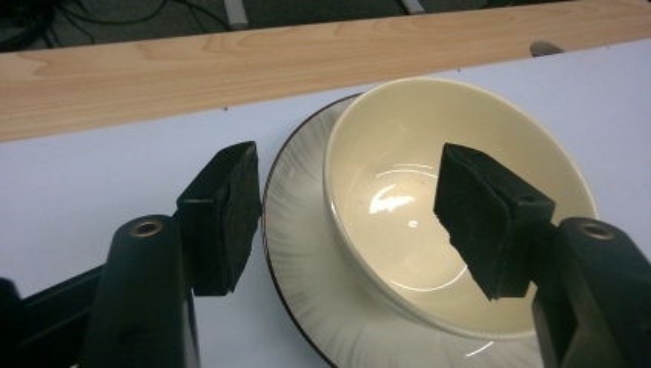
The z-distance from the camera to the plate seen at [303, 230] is 18 cm.
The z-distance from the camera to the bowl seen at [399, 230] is 20 cm.
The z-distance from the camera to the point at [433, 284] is 19 cm.
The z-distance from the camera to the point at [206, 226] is 7 cm.
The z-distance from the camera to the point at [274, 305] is 17 cm.
